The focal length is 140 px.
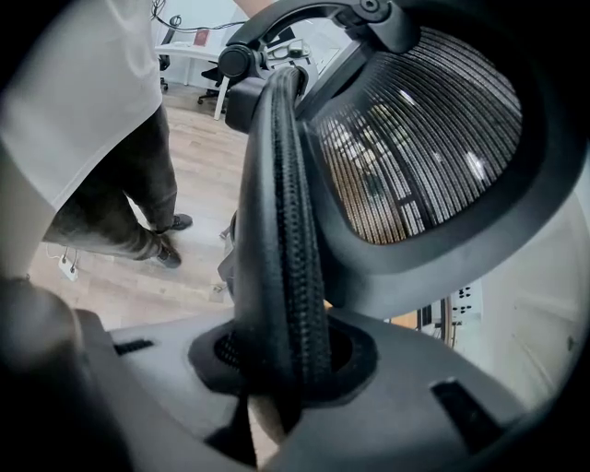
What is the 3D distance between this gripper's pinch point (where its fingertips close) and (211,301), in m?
0.979

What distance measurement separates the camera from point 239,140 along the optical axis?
4.696 feet

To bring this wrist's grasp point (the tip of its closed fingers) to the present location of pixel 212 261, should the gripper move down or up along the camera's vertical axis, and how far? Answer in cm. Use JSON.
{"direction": "down", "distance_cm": 13.7}

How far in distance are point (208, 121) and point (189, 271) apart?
1744mm

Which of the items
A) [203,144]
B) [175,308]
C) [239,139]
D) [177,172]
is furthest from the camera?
[239,139]

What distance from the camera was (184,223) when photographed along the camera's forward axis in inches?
33.75

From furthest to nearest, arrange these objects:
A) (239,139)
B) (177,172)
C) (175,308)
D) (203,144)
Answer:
(239,139) > (203,144) > (177,172) > (175,308)

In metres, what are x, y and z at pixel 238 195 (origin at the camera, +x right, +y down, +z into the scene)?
(-0.484, -0.358, 1.201)

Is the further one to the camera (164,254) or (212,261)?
(212,261)

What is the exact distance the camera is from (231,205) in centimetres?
113.9

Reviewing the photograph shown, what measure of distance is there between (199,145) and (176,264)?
1.200 meters

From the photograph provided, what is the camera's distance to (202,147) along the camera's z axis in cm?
114.3

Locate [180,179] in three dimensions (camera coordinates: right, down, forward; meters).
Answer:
(-0.941, -0.473, 0.948)

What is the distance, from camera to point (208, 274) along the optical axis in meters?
0.871

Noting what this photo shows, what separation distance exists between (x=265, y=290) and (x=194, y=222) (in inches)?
44.44

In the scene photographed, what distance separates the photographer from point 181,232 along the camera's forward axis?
853 millimetres

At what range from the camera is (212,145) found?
3.983ft

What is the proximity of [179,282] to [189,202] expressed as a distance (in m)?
0.613

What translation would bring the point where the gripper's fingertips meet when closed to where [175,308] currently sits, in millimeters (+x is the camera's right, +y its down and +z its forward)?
(-738, 420, 573)

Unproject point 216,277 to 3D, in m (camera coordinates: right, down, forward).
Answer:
(-0.530, 0.304, 0.890)

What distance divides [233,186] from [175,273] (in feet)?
2.859

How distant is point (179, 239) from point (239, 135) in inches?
55.48

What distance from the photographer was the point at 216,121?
133.0 centimetres

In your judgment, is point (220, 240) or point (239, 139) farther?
point (239, 139)

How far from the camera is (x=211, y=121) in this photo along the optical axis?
4.242 ft

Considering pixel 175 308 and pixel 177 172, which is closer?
pixel 175 308
